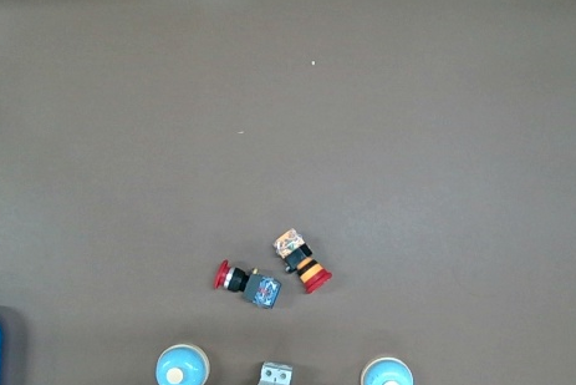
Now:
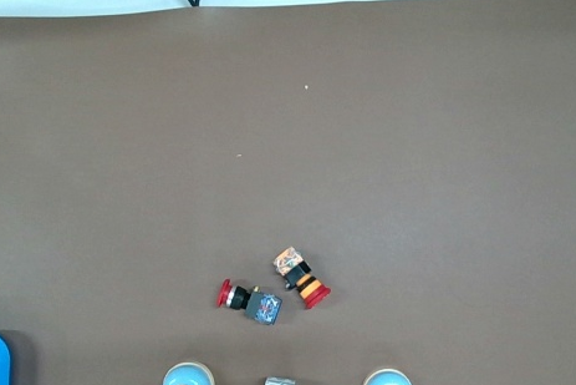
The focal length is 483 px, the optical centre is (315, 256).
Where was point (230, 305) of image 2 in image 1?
[228, 287]
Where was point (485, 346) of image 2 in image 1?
[489, 337]
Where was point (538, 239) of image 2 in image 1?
[547, 229]
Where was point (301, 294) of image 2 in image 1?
[301, 278]
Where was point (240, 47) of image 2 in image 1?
[245, 19]
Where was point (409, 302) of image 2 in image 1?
[413, 289]
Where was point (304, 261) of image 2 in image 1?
[305, 243]
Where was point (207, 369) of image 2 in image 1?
[202, 352]
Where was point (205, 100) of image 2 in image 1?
[208, 73]
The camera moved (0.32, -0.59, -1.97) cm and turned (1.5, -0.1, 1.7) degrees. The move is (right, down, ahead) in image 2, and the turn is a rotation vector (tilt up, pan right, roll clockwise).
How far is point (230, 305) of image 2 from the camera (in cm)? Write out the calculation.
Match in image 1: (228, 287)
Lens distortion: small
Corrected for the turn = (228, 287) rotated by (-1.5, 0.1, -1.7) degrees = (230, 302)
Parallax in y = 302 - 305 = -3 px, too small to triangulate
Depth ≈ 60.1 cm
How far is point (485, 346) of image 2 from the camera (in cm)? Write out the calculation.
Match in image 1: (489, 337)
Lens distortion: small
Corrected for the turn = (489, 337) rotated by (-1.5, 0.1, -1.7) degrees = (493, 345)
Parallax in x = 493 - 485 = 8 px, too small to triangulate
Depth ≈ 62.6 cm
